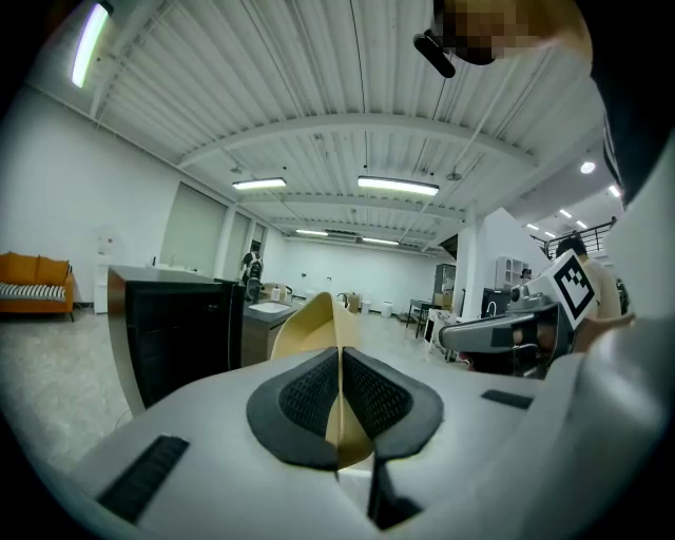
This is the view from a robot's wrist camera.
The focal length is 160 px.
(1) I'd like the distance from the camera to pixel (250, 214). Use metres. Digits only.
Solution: 4.53
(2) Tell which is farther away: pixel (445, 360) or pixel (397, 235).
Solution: pixel (397, 235)
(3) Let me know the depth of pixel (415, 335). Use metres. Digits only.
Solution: 3.59
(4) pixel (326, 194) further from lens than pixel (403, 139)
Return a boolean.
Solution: True
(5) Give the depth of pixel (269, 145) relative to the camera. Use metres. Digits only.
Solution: 1.91
